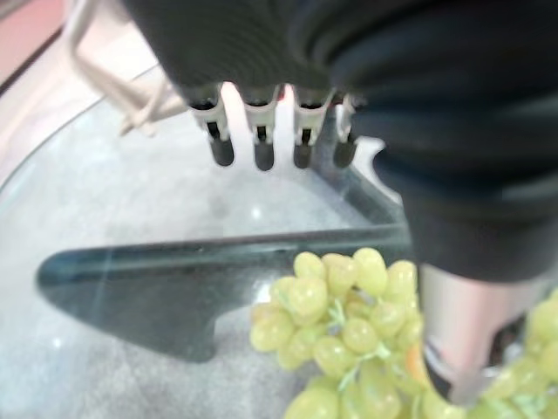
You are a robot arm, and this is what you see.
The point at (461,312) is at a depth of 6.0 cm.
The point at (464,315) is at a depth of 6.0 cm.
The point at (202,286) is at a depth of 23.4 cm.
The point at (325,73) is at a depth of 6.8 cm.
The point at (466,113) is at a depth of 4.8 cm.
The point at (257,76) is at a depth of 7.2 cm.
